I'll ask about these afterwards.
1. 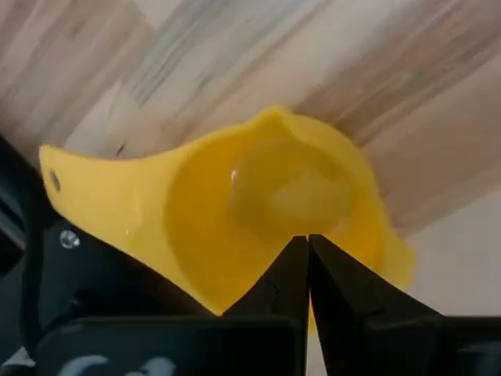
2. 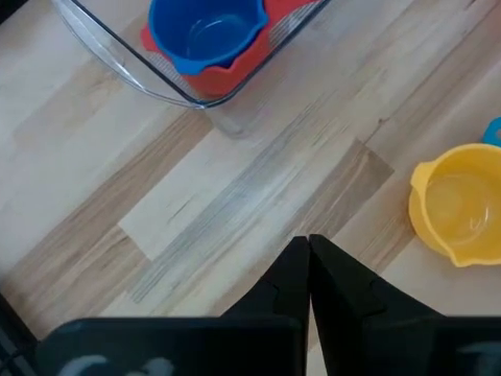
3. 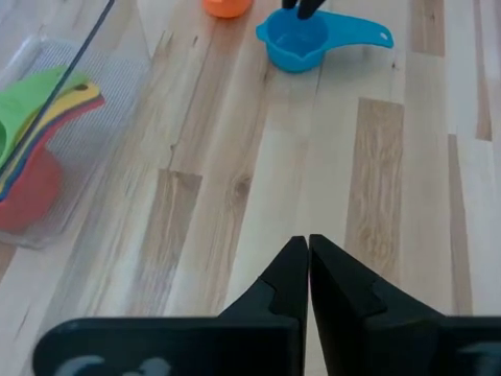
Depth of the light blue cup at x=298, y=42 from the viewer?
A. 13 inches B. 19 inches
A
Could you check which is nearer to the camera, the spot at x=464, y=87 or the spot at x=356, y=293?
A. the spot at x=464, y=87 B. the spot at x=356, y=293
B
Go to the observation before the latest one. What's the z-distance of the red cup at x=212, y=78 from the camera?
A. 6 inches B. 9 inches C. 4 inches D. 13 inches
B
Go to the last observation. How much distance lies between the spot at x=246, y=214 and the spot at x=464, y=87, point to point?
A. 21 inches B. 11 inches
B
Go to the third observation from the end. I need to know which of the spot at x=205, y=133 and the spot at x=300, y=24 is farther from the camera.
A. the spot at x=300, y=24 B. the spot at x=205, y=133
B
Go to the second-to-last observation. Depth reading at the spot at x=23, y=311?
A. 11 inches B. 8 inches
A
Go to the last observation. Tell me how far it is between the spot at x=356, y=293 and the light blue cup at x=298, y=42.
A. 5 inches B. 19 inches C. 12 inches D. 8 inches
C
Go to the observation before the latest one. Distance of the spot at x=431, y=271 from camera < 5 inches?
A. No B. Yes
A
